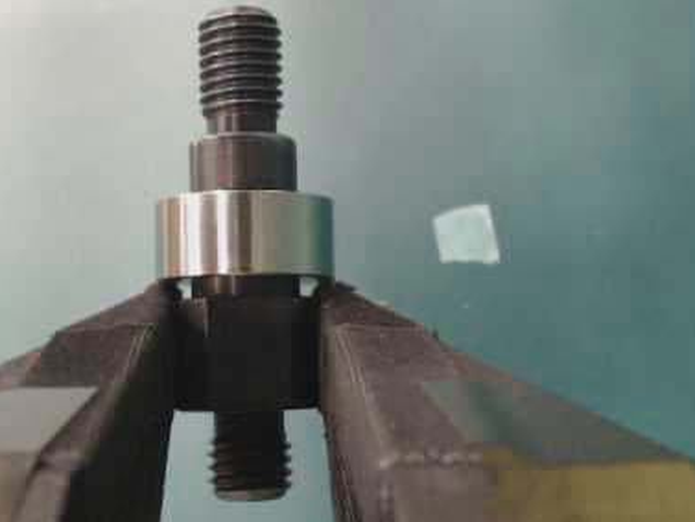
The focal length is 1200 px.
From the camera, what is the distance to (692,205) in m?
0.220

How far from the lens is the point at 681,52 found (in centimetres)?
22.6

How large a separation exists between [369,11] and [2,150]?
8.0cm

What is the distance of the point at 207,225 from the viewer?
0.480 feet

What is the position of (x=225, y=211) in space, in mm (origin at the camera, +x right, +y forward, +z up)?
(-15, 146, 6)

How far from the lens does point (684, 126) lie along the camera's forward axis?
22.4cm

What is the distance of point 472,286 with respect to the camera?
0.222 meters

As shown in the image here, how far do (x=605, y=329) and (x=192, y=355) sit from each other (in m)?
0.095

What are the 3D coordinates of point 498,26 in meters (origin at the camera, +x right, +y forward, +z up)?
(0.029, 0.233, 0.045)

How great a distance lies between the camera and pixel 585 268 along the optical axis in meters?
0.220

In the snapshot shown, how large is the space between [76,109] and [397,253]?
74mm

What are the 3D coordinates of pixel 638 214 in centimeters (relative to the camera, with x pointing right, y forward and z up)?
(5.3, 22.1, 0.8)

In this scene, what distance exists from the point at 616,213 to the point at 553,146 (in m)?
0.017

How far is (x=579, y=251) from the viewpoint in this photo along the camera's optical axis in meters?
0.221

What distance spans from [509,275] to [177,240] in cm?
8.9

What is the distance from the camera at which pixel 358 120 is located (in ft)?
0.767

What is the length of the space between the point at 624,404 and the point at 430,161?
0.188ft

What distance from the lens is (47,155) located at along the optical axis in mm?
243
